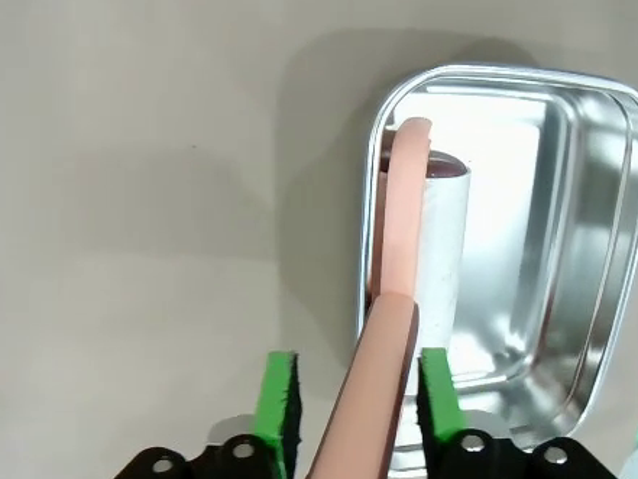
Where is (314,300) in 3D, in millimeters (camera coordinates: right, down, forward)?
(-2, 29, 253)

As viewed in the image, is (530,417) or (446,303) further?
(530,417)

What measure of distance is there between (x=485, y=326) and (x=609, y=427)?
0.162m

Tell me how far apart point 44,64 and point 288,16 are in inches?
4.20

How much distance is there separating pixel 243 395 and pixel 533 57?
0.734 ft

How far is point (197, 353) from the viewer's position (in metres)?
0.255

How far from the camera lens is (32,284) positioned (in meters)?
0.230

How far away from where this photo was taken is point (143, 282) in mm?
238

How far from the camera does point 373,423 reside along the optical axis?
122 mm

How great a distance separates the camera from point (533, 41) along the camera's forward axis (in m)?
0.221

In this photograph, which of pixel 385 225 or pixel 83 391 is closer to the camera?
pixel 385 225

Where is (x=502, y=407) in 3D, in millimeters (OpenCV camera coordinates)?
(100, 93, 267)

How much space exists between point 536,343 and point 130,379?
0.221 m

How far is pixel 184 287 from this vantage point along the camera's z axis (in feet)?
0.792

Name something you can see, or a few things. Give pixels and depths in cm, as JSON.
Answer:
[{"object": "salmon-pink handle", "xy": [375, 378], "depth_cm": 13.8}]

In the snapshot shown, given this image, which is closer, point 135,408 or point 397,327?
point 397,327

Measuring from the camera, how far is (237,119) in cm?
21.7

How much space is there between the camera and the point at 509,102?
227 millimetres
